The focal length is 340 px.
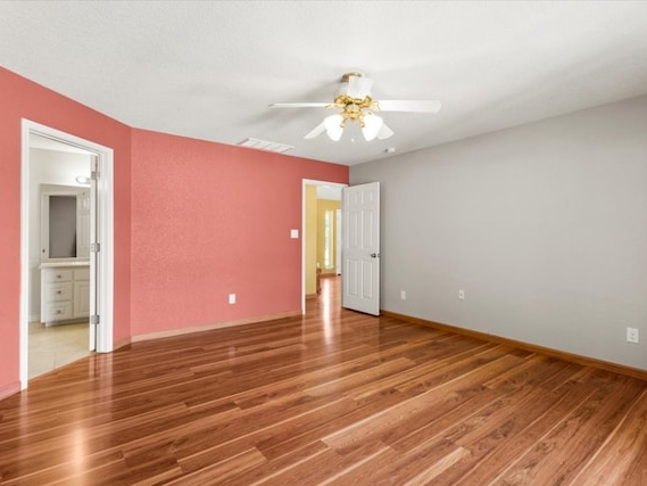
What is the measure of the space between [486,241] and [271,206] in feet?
9.60

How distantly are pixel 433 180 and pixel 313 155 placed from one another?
5.87ft

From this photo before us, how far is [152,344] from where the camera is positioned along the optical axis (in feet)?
12.6

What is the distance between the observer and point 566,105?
3.09 metres

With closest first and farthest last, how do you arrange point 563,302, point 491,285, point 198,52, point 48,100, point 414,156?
1. point 198,52
2. point 48,100
3. point 563,302
4. point 491,285
5. point 414,156

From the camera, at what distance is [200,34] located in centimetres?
205

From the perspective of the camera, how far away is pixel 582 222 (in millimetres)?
3200

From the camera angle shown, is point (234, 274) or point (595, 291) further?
point (234, 274)

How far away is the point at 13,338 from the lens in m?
2.59

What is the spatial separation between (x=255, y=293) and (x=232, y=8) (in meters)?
3.61

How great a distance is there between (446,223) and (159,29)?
12.2 ft

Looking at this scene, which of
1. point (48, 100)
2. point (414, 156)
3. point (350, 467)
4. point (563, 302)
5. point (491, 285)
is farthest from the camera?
point (414, 156)

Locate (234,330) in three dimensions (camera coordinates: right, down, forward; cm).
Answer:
(-115, 114, 438)

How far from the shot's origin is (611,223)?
302 centimetres

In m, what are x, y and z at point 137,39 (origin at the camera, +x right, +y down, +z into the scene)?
(-1.15, -1.25, 2.10)

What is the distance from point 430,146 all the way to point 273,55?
2.92 metres

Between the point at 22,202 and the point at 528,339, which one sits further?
the point at 528,339

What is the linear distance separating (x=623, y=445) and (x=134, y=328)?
4405 mm

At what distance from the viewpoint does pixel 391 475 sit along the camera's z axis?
1.71 meters

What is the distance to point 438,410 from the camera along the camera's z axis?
2342mm

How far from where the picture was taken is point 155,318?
405cm

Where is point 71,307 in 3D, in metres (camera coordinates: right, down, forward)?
(-3.43, 0.88, 4.66)
